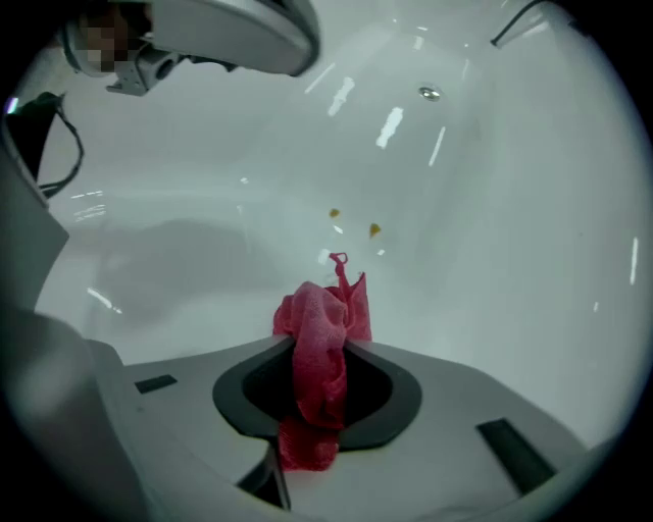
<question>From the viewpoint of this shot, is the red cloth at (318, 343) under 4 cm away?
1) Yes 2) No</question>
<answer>2</answer>
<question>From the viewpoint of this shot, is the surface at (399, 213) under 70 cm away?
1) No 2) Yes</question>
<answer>2</answer>
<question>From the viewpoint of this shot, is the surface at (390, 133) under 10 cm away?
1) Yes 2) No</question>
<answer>2</answer>
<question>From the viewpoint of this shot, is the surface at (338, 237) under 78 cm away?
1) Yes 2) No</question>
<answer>1</answer>
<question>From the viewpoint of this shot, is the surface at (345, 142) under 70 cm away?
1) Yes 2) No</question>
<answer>1</answer>
